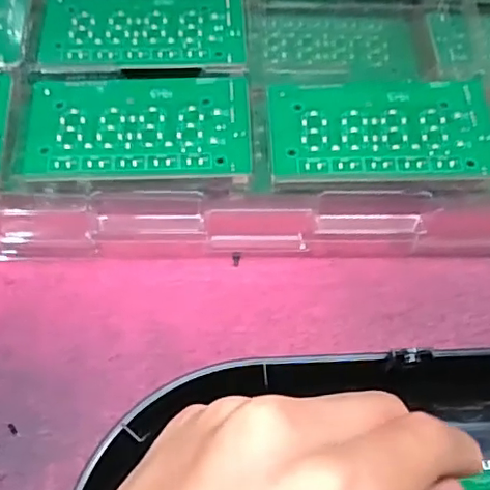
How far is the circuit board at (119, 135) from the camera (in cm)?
29.4
